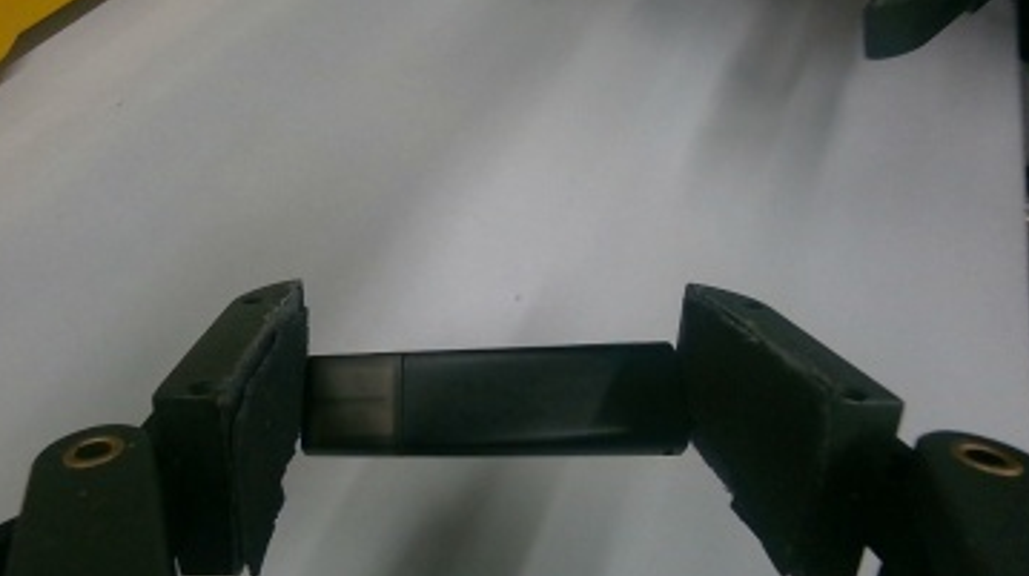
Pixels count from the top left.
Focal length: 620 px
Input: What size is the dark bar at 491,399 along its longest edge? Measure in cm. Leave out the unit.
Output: 5.5
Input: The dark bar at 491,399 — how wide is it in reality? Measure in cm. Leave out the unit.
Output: 1.4
